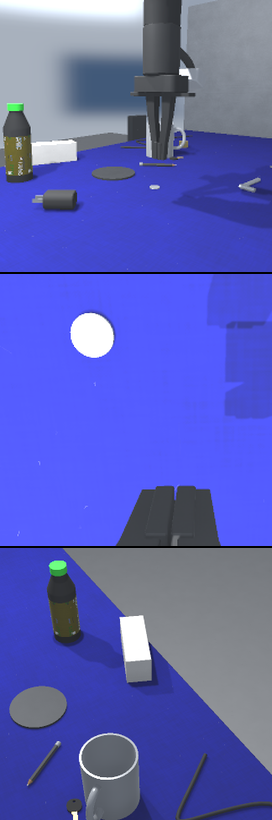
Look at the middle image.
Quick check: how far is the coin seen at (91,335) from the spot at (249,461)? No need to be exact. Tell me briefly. 10 cm
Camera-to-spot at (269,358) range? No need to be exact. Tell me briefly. Roughly 18 cm.
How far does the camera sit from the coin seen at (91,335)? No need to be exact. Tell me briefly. About 19 cm.
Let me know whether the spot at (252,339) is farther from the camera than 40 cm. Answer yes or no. No
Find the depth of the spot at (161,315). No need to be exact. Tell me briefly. 19 cm from the camera.
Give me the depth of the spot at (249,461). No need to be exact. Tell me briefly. Close to 20 cm.
